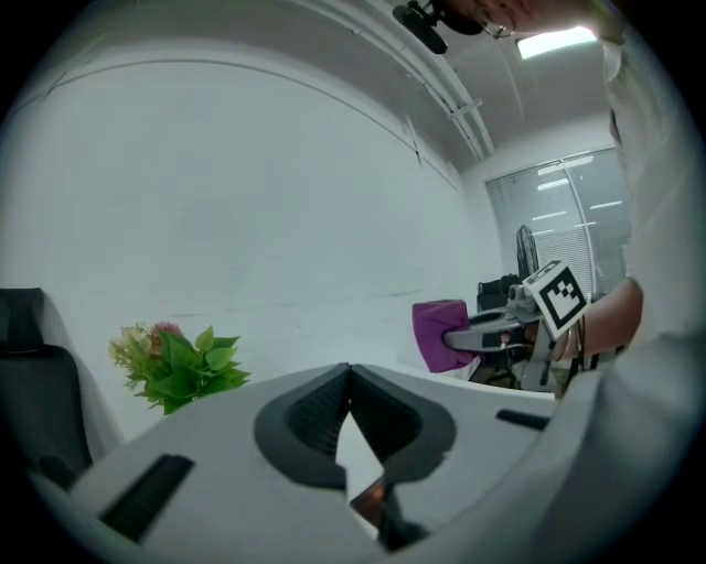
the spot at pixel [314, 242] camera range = 0.510 m
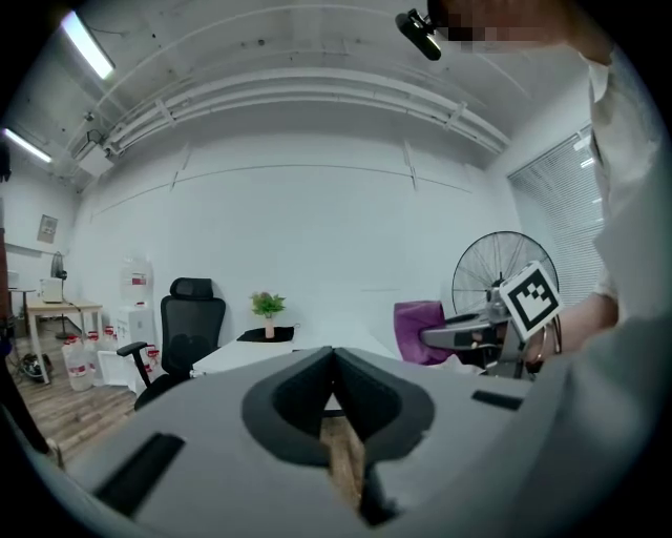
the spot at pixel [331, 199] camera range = 1.241 m
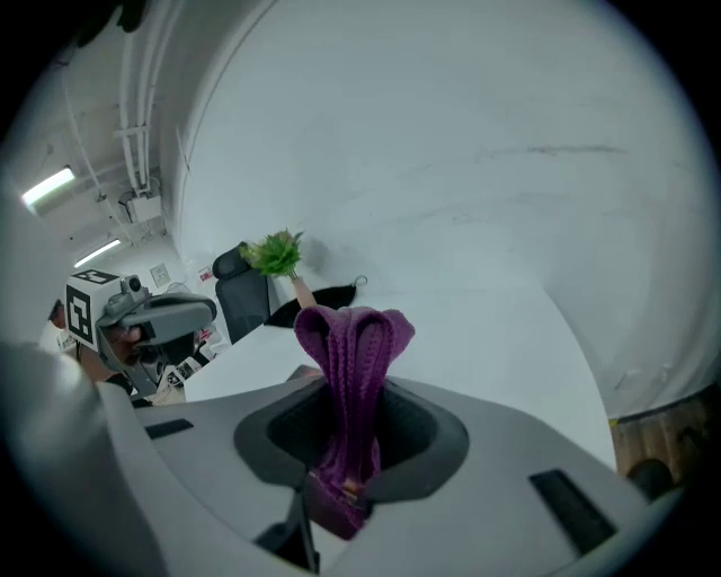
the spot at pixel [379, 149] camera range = 0.351 m
